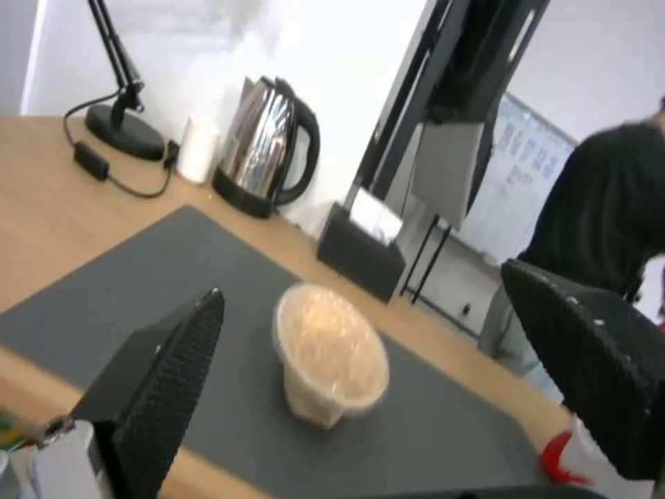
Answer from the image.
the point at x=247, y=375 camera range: 0.392 m
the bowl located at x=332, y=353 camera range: 0.467 m
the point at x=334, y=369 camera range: 0.454 m
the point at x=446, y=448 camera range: 0.497 m
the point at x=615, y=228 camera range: 1.119 m
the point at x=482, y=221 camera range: 2.674 m
